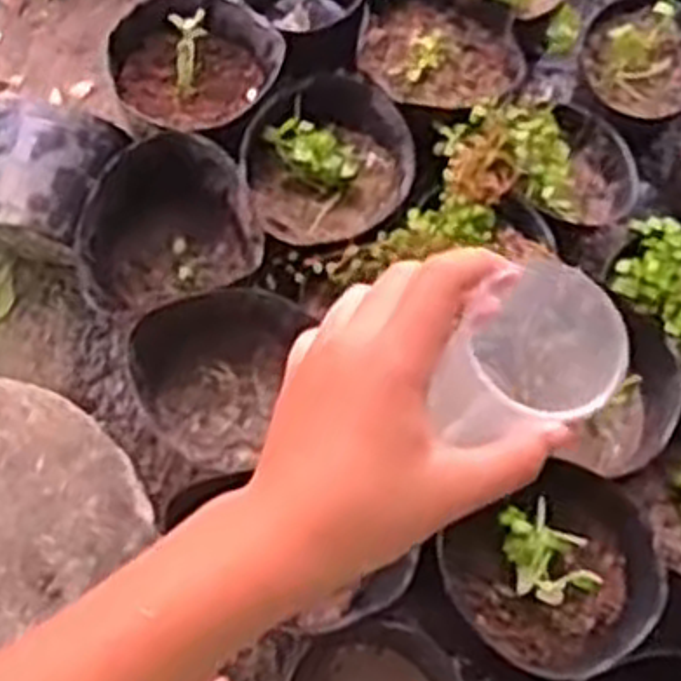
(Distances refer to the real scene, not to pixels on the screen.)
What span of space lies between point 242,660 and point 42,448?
29.7cm

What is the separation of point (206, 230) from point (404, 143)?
0.819 feet

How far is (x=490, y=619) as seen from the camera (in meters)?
1.242

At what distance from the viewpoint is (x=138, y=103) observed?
136.5 centimetres

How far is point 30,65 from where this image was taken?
1.458m

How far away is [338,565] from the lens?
0.425 m

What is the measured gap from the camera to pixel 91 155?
128.2cm

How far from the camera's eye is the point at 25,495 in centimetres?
122.7

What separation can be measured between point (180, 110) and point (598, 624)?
712 mm

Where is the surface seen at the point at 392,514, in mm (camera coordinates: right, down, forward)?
(17, 60, 430)

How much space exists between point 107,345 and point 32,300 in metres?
0.108

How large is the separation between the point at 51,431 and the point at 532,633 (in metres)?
0.525

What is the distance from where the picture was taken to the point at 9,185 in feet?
4.157

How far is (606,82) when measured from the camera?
4.605 feet

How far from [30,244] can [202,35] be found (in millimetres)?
315

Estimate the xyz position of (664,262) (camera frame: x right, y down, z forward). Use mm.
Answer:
(339, -86, 1283)

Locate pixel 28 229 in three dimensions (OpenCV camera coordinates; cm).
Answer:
(-33.9, -12.1, 126.5)

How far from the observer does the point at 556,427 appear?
459 mm
